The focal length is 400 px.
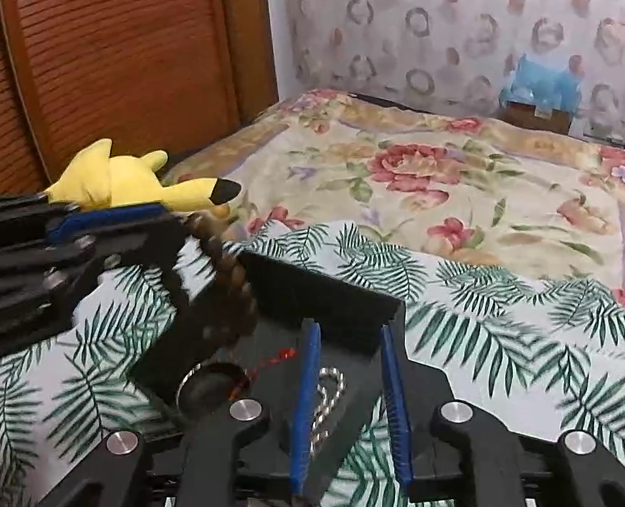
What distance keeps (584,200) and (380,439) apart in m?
0.923

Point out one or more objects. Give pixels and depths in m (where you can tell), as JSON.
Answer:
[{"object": "black jewelry tray", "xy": [333, 297], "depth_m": 0.266}, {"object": "cream bead strand", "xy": [328, 399]}]

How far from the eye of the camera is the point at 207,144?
48.69 inches

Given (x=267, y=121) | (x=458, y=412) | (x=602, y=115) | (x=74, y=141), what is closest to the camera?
(x=458, y=412)

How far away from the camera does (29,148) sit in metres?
0.801

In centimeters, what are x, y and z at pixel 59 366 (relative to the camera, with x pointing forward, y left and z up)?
(30.0, 22.8, -10.2)

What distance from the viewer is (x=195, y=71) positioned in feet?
3.810

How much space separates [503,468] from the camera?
0.061 m

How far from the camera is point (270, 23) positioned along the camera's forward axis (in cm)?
209.2

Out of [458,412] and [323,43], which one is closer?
[458,412]

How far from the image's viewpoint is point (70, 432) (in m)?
0.250

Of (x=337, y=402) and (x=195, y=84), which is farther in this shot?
(x=195, y=84)

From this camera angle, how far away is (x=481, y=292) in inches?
25.37

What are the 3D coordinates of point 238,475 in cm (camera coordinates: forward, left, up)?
(6.9, 1.5, -4.3)

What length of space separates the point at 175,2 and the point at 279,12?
124.0 cm

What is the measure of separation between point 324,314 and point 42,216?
0.191 m

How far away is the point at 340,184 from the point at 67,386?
83.6 cm

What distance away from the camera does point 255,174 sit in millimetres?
1036
